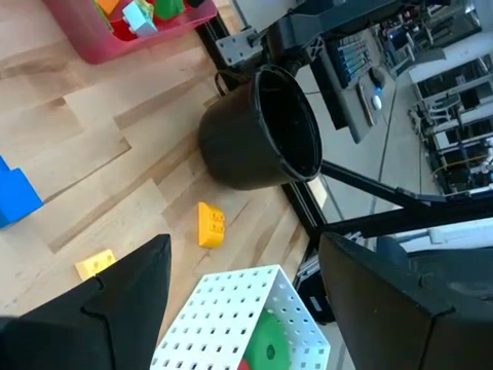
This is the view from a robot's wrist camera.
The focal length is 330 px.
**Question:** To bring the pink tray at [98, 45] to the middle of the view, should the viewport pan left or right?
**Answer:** Left.

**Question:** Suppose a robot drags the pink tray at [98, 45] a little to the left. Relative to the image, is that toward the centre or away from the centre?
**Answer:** Away from the centre.

